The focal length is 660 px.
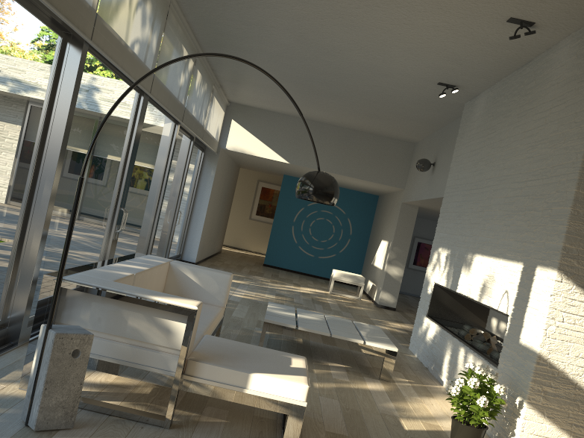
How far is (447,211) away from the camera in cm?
768

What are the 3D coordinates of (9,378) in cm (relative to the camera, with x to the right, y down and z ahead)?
(-160, 90, 370)

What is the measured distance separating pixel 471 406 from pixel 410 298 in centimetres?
1171

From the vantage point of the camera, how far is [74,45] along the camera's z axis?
172 inches

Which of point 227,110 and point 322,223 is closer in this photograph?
point 227,110

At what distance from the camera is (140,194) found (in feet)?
23.3

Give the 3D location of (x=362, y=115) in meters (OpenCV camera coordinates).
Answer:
(1.10, -1.62, 10.40)

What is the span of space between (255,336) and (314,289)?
6179mm

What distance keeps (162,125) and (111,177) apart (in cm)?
171

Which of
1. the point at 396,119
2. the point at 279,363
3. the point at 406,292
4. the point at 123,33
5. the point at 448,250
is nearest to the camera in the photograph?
the point at 279,363

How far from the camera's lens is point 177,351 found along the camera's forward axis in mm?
3581

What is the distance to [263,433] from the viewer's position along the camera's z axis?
375 cm

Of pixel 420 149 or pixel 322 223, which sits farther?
pixel 322 223

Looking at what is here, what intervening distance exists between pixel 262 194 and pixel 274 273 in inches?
215

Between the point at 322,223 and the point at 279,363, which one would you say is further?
the point at 322,223

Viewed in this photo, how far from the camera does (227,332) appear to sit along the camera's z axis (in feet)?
21.3

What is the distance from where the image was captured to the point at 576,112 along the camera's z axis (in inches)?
181

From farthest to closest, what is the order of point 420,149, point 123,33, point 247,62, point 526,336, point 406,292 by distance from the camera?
point 406,292, point 420,149, point 123,33, point 526,336, point 247,62

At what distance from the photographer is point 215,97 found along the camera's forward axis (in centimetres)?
1040

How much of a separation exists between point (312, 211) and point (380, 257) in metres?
2.78

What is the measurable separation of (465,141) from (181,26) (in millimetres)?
3416

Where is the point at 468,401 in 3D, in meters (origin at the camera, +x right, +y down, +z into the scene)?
(1.16, 1.20, 4.35)

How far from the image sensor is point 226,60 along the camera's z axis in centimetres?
864
